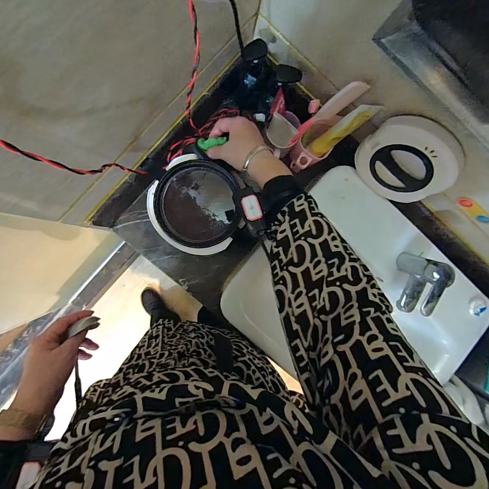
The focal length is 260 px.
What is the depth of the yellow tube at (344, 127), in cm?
52.5
